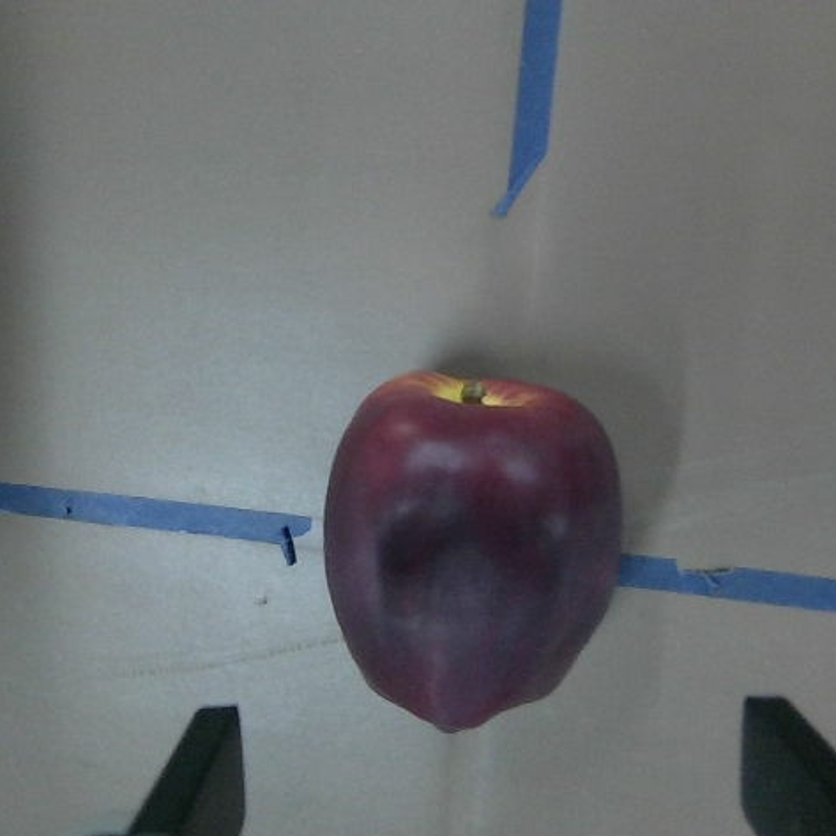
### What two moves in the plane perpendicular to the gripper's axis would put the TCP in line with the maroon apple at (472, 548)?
left: 0.1 cm; up: 2.7 cm

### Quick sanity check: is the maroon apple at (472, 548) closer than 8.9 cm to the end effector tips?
yes

